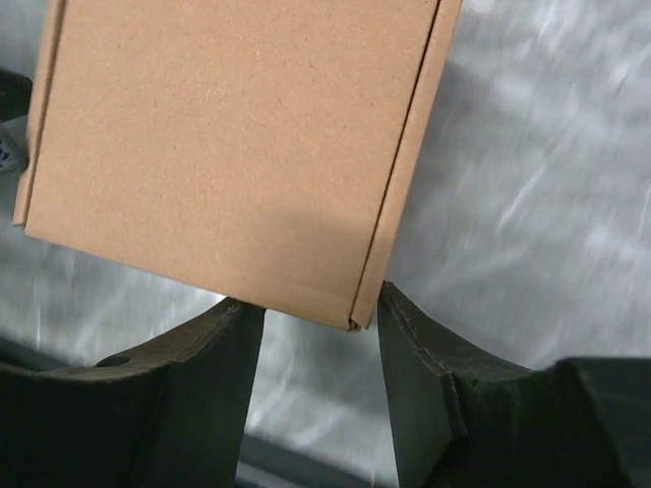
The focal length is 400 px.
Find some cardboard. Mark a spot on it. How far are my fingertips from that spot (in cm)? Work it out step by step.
Where the fingertips would meet: pixel (318, 291), depth ≈ 14.9 cm
Cardboard: pixel (225, 146), depth ≈ 10.8 cm
Forward = object depth − fingertip depth = 10.8 − 14.9 = -4.1 cm
Right of the fingertips ≈ -2.4 cm
Down from the fingertips ≈ -4.4 cm
Straight-line distance = √(forward² + right² + down²) = √((-4.1)² + (-2.4)² + (-4.4)²) = 6.5 cm
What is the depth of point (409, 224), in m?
0.167
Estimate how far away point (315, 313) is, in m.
0.108
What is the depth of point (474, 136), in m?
0.162
